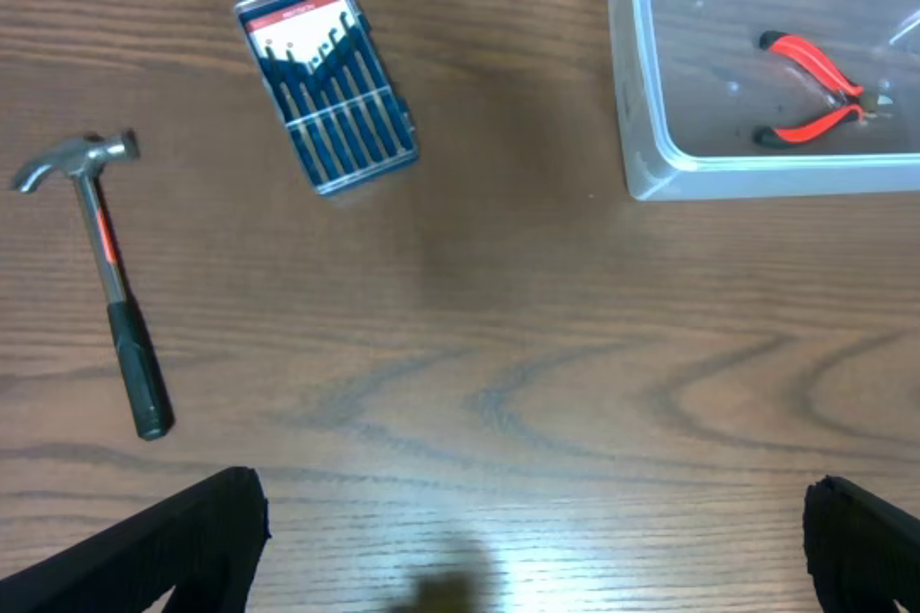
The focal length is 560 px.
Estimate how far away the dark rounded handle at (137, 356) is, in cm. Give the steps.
Actual size: about 8.1 cm
Edges: (123, 302), (158, 435)
Apparent size = sqrt((158 - 123)^2 + (435 - 302)^2) = 138 px
Distance = focal length * actual size / apparent size = 560 * 8.1 / 138 = 32.9 cm
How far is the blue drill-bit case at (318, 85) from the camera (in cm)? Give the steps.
Actual size: about 7.1 cm
Edges: (276, 105), (378, 58)
Apparent size = sqrt((378 - 276)^2 + (105 - 58)^2) = 112 px
Distance = focal length * actual size / apparent size = 560 * 7.1 / 112 = 35.5 cm
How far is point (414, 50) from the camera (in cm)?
36.6
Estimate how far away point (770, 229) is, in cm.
38.2
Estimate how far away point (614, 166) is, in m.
0.374
